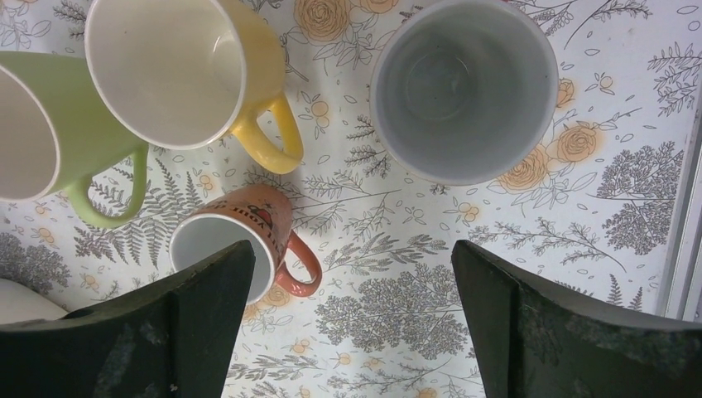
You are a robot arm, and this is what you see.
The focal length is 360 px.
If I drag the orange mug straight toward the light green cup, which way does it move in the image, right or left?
left
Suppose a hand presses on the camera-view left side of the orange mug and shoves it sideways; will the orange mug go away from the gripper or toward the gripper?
toward the gripper
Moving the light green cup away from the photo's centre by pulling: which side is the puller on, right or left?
left
